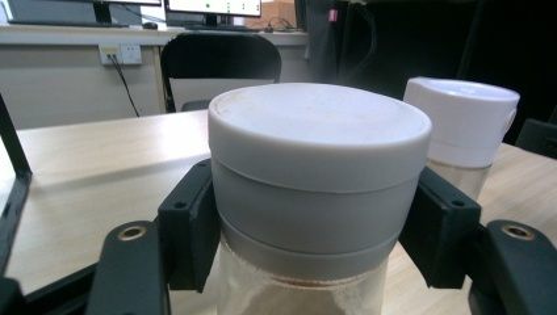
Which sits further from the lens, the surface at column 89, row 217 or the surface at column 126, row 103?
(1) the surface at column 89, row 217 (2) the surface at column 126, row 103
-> 2
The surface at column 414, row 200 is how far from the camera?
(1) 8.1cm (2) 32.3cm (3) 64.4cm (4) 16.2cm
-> 1
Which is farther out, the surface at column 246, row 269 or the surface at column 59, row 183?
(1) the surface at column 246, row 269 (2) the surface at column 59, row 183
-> 2
